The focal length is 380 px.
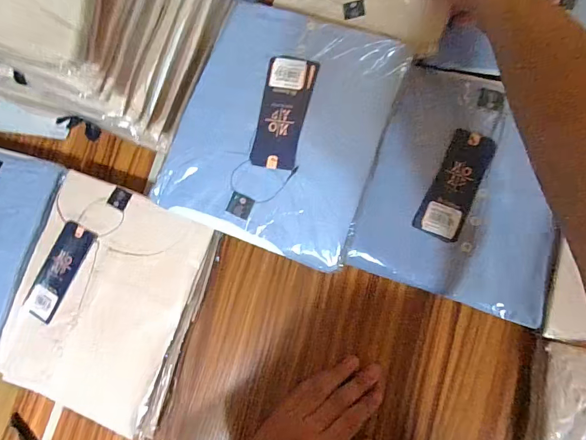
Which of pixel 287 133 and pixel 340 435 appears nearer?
pixel 287 133

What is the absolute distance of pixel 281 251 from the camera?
38.4 centimetres

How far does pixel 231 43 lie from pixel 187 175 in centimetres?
15.0

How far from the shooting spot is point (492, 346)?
41.6cm

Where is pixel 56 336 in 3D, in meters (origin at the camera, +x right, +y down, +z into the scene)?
(-0.281, 0.137, 0.451)

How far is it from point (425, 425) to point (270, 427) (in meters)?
0.169

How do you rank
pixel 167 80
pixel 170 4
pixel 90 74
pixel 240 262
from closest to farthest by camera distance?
1. pixel 90 74
2. pixel 170 4
3. pixel 167 80
4. pixel 240 262

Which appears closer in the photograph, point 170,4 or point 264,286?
point 170,4

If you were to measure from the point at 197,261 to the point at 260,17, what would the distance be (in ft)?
0.920

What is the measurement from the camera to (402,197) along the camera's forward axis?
1.376 feet

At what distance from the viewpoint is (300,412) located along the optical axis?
17.06 inches

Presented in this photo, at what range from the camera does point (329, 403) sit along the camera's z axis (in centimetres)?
42.5

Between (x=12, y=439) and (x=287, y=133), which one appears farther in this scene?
(x=12, y=439)

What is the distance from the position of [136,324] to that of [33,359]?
0.446 feet

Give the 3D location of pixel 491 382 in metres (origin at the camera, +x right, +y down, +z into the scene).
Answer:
(0.210, 0.170, 0.415)

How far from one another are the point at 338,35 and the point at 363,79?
0.060 m

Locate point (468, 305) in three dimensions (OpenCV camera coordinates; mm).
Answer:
(190, 92, 421)

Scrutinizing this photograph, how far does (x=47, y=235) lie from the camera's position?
1.526ft

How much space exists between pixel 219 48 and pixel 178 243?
0.733ft

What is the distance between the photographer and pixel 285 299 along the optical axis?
1.510 feet

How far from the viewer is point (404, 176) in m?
0.418

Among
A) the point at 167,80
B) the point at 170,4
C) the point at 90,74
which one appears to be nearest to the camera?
the point at 90,74

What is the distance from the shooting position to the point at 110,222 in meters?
0.455
